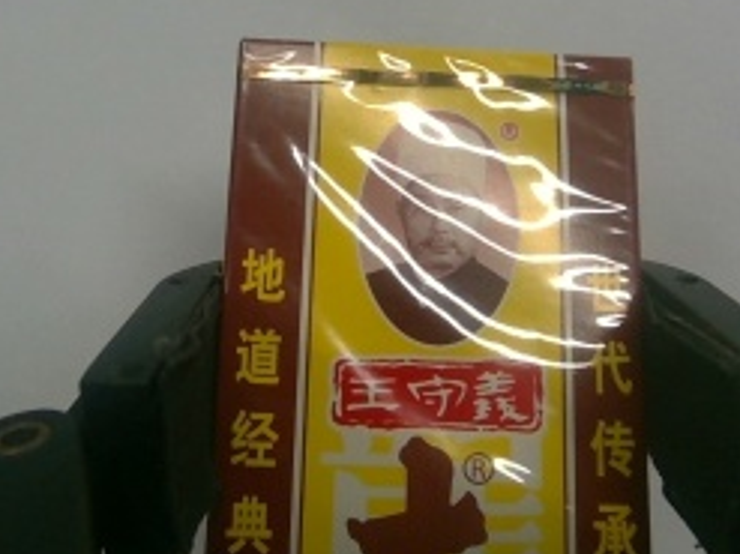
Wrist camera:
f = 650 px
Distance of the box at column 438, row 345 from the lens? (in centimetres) 8.5 centimetres
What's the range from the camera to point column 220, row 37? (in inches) 6.9 inches
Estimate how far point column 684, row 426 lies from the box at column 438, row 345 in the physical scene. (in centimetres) 3.1 centimetres
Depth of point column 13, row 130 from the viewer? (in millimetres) 165 millimetres
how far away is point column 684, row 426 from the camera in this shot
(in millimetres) 78 millimetres
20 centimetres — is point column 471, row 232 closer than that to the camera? Yes
